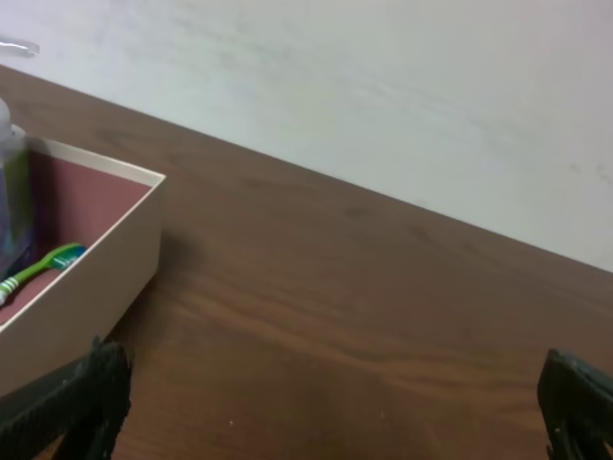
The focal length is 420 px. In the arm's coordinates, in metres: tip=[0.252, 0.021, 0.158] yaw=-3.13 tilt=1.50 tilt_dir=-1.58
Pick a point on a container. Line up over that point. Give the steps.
Container: at (95, 286)
Going straight down, the gripper lands: below the picture
Gap right in the picture ≈ -0.117 m
Gap up in the picture ≈ 0.123 m
Picture right, in the arm's axes = (cos(yaw), sin(yaw)) = (cos(-3.13), sin(-3.13)) = (-1.000, -0.012)
Picture up, in the arm's axes = (-sin(yaw), cos(yaw)) = (0.012, -1.000)
Move = gap right × picture right + gap up × picture up = -0.117 × (-1.000, -0.012) + 0.123 × (0.012, -1.000) = (0.118, -0.122) m
Goal = tip + move = (0.252, 0.021) + (0.118, -0.122) = (0.370, -0.101) m
Distance to move = √(0.118² + (-0.122)²) = 0.170 m
Lined up before the move (within 0.02 m)? 0.170 ≥ 0.02, so no
